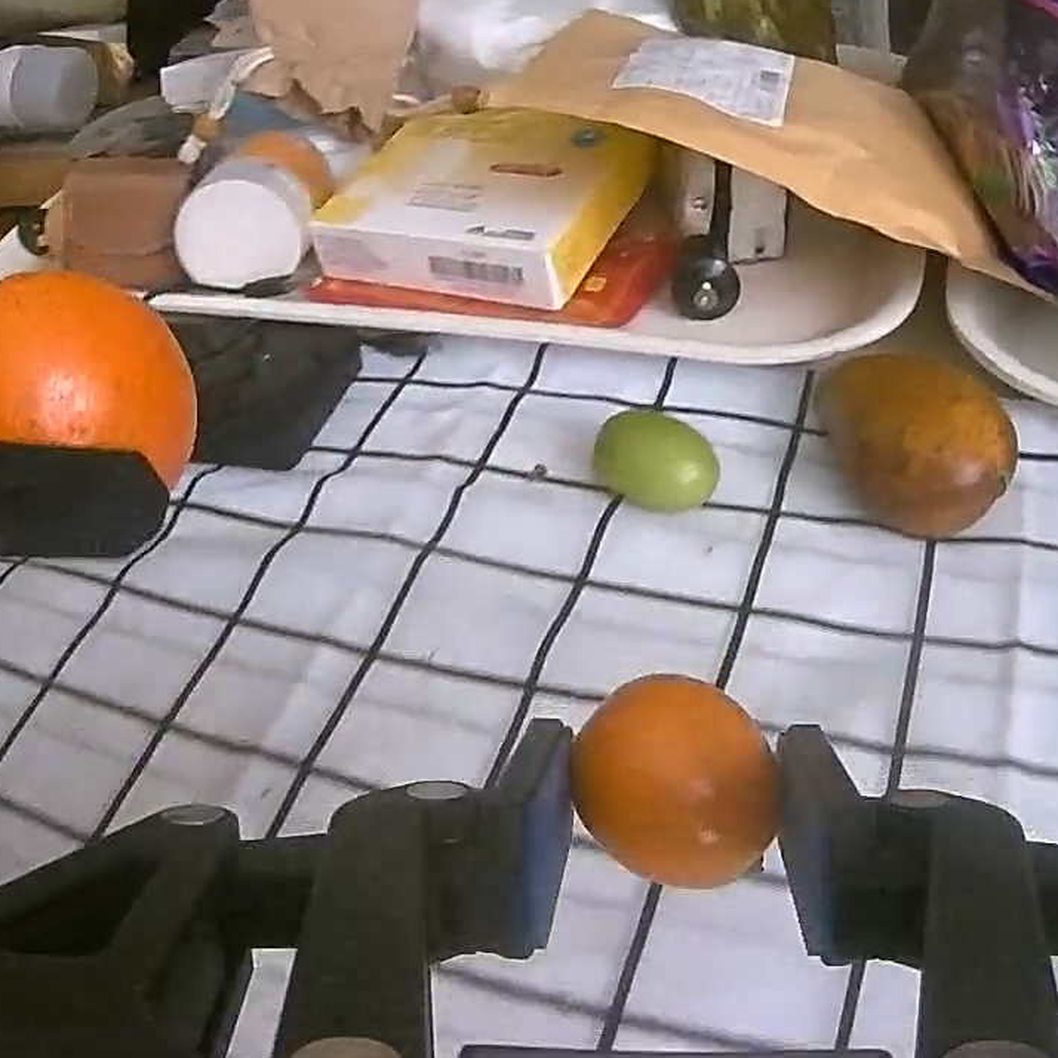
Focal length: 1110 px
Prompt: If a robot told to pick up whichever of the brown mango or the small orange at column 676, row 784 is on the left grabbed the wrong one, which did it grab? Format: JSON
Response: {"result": "the brown mango"}

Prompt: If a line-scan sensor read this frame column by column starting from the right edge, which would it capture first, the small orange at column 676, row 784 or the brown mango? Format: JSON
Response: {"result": "the brown mango"}

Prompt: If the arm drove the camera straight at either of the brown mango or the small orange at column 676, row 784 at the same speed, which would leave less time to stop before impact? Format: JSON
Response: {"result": "the small orange"}

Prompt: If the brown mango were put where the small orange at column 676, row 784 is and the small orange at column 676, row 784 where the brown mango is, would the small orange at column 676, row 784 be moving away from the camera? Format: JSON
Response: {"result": "yes"}

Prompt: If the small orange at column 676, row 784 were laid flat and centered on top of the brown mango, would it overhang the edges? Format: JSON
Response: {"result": "no"}

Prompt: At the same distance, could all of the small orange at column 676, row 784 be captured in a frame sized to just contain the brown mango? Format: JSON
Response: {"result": "yes"}

